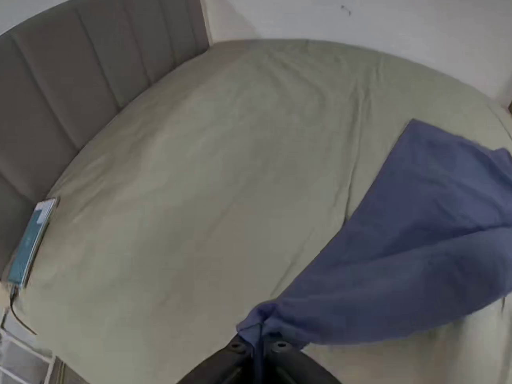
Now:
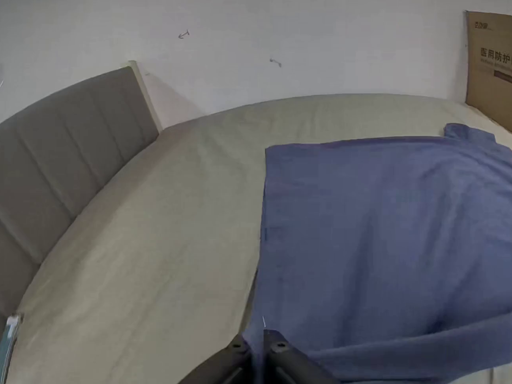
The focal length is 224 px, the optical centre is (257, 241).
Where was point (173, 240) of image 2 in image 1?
[262, 133]
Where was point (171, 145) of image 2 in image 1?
[227, 61]
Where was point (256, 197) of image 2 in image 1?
[339, 118]
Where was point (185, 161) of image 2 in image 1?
[254, 73]
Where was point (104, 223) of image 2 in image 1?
[166, 112]
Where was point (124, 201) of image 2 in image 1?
[189, 95]
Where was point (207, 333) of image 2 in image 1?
[312, 211]
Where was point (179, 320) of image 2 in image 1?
[281, 197]
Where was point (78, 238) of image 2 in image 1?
[131, 124]
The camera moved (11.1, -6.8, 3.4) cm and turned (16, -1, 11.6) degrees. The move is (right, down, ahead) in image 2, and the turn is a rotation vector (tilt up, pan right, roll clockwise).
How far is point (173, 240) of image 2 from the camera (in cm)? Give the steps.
In image 1: (262, 133)
Lens distortion: too large to triangulate
Estimated depth ≈ 31.1 cm
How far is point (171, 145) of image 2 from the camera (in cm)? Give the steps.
In image 1: (227, 61)
Lens distortion: too large to triangulate
Estimated depth ≈ 66.6 cm
